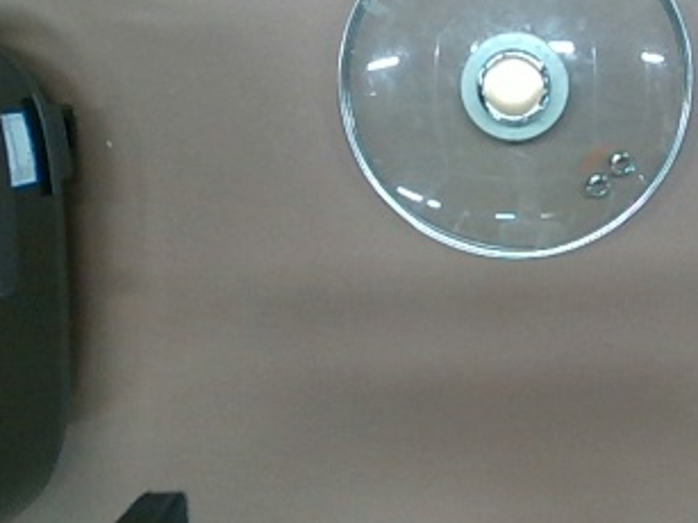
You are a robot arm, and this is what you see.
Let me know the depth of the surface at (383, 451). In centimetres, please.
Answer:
65.3 cm
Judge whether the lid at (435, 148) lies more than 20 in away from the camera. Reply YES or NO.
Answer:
YES
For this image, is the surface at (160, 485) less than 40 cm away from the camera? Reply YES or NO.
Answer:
NO
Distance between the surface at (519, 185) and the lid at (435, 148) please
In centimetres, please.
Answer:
6.3 cm
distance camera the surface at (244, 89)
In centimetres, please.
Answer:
62.2 cm
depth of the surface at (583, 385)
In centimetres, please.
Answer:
61.2 cm
